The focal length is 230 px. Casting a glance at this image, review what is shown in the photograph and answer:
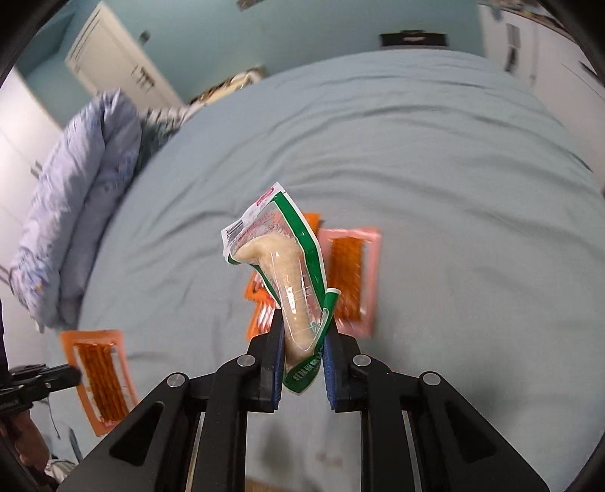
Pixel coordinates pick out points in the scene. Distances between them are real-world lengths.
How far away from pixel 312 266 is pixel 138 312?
31.5cm

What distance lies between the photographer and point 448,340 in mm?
143

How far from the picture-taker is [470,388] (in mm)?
117

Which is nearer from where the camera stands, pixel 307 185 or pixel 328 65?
pixel 307 185

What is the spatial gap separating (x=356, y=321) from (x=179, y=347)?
0.198m

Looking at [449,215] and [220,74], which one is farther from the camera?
[220,74]

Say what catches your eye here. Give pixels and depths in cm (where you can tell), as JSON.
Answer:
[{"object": "folded duvet", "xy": [76, 212]}, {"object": "bed", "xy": [435, 151], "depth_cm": 23.0}, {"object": "green-edged snack pouch", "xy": [287, 265], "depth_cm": 11.4}, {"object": "blue bedsheet", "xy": [416, 151], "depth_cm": 24.1}]

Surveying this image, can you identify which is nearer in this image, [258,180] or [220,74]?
[258,180]

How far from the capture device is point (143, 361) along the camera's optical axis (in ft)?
0.778

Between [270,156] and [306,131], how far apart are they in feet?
0.231

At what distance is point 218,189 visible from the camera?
0.347m

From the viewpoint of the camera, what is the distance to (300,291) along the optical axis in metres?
0.109

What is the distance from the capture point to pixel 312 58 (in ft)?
3.783

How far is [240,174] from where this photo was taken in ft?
1.128

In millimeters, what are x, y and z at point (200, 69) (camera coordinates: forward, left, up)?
(1261, 762, 1361)

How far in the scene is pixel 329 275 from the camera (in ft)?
0.681

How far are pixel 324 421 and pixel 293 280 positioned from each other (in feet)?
0.407

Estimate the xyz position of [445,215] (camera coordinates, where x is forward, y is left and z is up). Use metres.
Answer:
(0.191, -0.135, 0.032)
